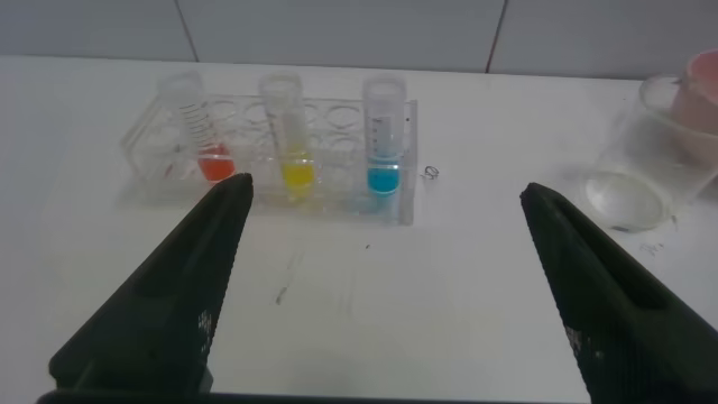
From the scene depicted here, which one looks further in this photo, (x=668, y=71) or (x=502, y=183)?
(x=668, y=71)

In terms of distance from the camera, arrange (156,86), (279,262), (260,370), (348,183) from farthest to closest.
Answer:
(156,86) > (348,183) > (279,262) > (260,370)

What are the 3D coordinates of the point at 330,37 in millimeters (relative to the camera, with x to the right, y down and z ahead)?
(-33, -217, 468)

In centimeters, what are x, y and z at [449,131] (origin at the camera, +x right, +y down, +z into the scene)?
(10.3, -8.2, 40.4)

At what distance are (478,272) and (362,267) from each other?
93 millimetres

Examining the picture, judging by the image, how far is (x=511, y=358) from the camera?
0.819 feet

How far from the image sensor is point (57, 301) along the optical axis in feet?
0.957

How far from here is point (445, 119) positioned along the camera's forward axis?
1.376ft

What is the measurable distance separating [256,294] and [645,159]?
40.0cm

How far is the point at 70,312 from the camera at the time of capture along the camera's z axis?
285mm

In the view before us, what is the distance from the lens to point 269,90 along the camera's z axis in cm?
25.2

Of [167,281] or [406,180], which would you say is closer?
[167,281]

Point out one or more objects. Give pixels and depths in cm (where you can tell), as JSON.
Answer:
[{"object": "beaker", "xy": [642, 157]}, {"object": "yellow tube", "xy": [294, 152], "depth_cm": 28.5}, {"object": "blue tube", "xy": [384, 157], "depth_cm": 27.6}]

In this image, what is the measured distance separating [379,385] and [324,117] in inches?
11.59

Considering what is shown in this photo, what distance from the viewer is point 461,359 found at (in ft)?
0.818

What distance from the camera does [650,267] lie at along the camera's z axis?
29.2 centimetres

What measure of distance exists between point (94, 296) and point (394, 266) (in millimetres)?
245

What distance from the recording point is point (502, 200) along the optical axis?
0.340 m
